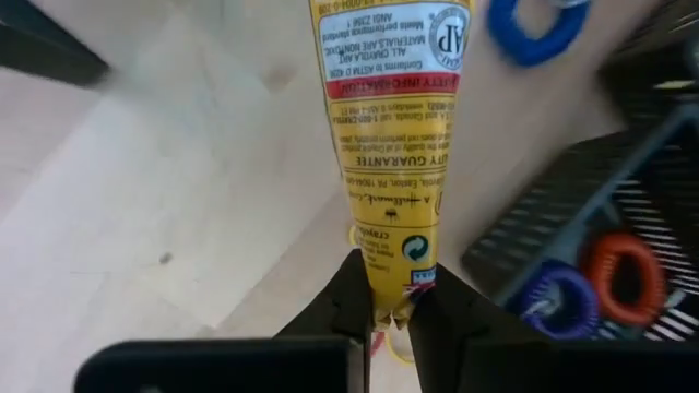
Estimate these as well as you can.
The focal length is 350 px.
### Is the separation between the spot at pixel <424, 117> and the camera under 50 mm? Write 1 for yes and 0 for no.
0

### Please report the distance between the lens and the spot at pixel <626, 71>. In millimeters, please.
Roughly 164 mm.

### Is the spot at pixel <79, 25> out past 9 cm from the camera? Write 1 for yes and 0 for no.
1

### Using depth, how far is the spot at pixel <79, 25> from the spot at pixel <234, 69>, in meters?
Just about 0.05 m.

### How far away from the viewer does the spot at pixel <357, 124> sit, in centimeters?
It's about 7 cm away.

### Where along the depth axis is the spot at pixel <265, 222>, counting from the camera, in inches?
Its depth is about 6 in.

